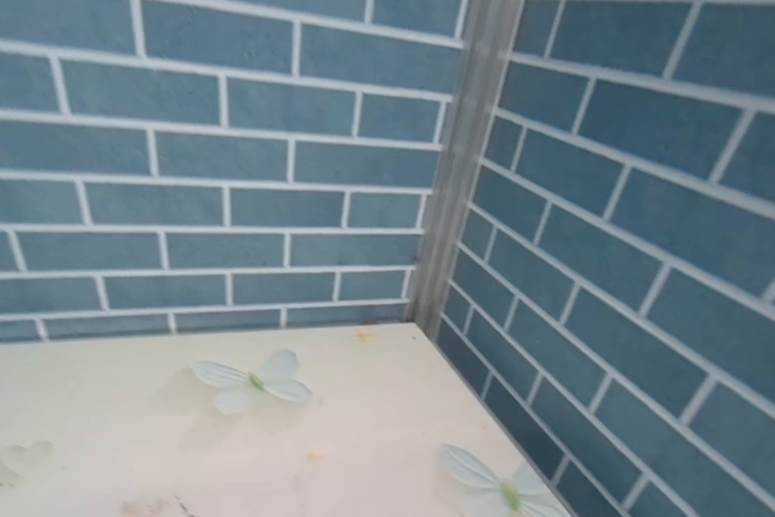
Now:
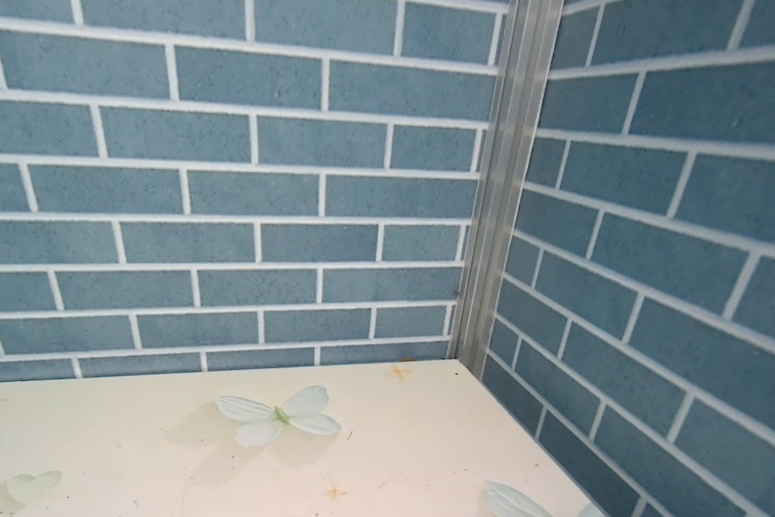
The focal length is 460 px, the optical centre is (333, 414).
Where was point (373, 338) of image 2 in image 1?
[336, 300]
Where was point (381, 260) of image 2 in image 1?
[346, 226]
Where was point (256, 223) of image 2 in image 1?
[225, 187]
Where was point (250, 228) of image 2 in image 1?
[218, 191]
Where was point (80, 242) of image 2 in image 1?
[42, 202]
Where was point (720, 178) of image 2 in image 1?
[647, 194]
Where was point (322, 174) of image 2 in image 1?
[291, 140]
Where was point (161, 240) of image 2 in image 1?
[128, 202]
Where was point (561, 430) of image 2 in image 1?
[503, 394]
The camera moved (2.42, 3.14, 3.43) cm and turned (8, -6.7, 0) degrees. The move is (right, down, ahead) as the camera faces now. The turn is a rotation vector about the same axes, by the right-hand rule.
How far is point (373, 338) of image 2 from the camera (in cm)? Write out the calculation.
Same point in image 1: (336, 300)
Lens distortion: small, but non-square pixels can throw off triangulation
Depth ≈ 50.9 cm
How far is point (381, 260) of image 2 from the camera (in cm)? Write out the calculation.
Same point in image 1: (346, 226)
Lens distortion: small, but non-square pixels can throw off triangulation
Depth ≈ 46.9 cm
